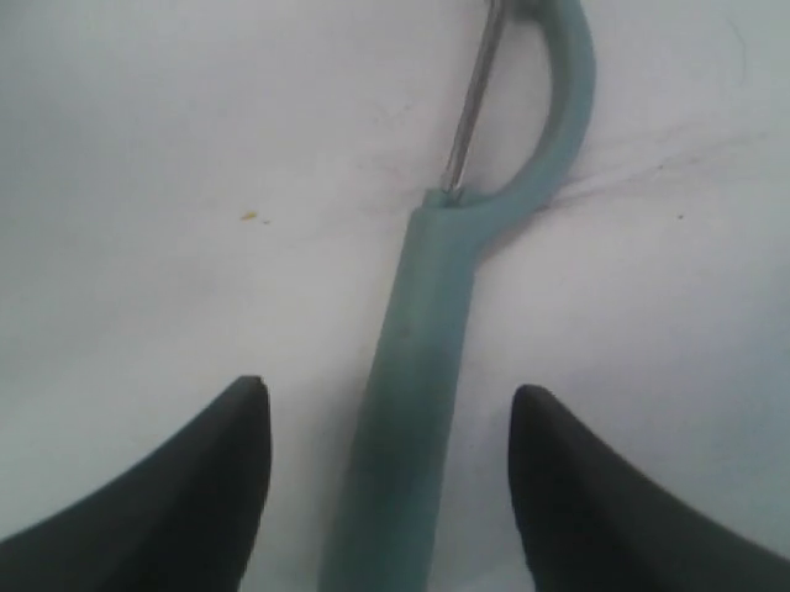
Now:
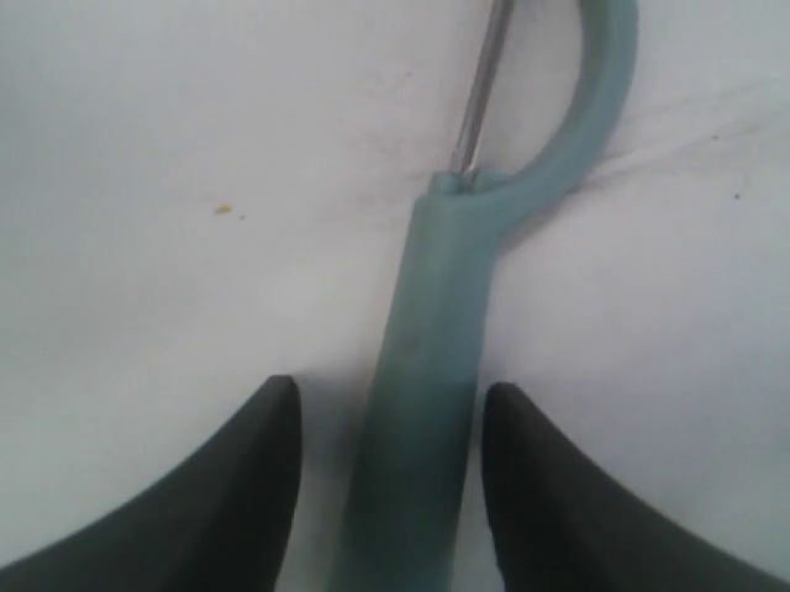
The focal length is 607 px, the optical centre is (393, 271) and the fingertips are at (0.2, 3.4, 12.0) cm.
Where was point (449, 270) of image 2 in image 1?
[437, 270]
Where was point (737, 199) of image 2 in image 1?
[681, 218]
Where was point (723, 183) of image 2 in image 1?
[671, 204]
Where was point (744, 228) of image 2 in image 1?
[689, 242]
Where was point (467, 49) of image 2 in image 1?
[457, 87]
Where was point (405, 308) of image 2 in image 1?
[399, 303]
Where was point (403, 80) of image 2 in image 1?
[402, 112]
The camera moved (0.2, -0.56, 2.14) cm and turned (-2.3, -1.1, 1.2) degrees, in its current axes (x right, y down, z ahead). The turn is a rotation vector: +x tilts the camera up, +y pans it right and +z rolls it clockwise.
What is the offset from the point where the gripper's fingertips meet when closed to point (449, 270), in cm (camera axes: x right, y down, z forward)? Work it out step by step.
In image 1: (437, 270)
Lens distortion: small
Corrected for the turn = (437, 270) rotated by (2.3, 1.1, -1.2) degrees = (448, 245)
Shift in y = 245 - 270 = -25 px
Pixels from centre = 245 - 271 = -26 px
Depth = (focal length * move down - pixels from centre * move ahead) / shift = (607 * (-0.56) - (-26) * 2.14) / (-25) = (-339.92 - (-55.64)) / (-25) = -284.28 / (-25) = 11.4 cm
Right of the camera = (x - centre x) * depth / focal length = (449 - 393) * 11.4 / 607 = 1.1 cm
Down from the camera = (y - centre y) * depth / focal length = (270 - 271) * 11.4 / 607 = 0.0 cm
From the fingertips = (right, down, depth) - fingertips = (1.1, 0.0, 11.4) - (0.2, 3.4, 12.0) = (0.9, -3.4, -0.6) cm
Is that point where the fingertips would close? no
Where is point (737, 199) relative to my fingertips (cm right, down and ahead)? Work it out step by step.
In image 1: (681, 218)
Lens distortion: small
Corrected for the turn = (681, 218) rotated by (2.3, 1.1, -1.2) degrees = (695, 186)
Shift in x = 695 - 737 = -42 px
Pixels from centre = 695 - 393 = 302 px
Depth = (focal length * move right - pixels from centre * move ahead) / shift = (607 * 0.2 - 302 * 2.14) / (-42) = (121.4 - 646.28) / (-42) = -524.88 / (-42) = 12.5 cm
Right of the camera = (x - centre x) * depth / focal length = (737 - 393) * 12.5 / 607 = 7.1 cm
Down from the camera = (y - centre y) * depth / focal length = (199 - 271) * 12.5 / 607 = -1.5 cm
From the fingertips = (right, down, depth) - fingertips = (7.1, -1.5, 12.5) - (0.2, 3.4, 12.0) = (6.9, -4.9, 0.5) cm
Is that point where the fingertips would close? no
